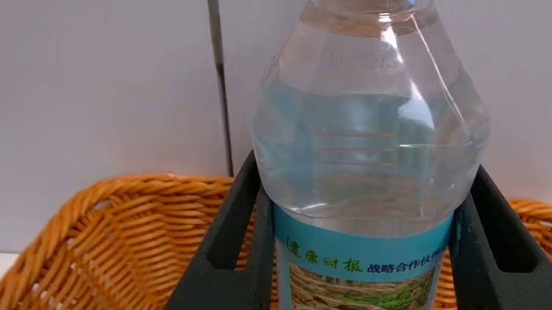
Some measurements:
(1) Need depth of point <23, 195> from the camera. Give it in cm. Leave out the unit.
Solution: 28
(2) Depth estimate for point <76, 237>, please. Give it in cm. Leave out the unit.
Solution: 22
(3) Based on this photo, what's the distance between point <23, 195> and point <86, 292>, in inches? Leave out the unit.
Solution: 4
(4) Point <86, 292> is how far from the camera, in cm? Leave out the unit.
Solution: 21
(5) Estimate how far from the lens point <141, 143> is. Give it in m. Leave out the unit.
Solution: 0.24
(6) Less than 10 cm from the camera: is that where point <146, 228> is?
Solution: no
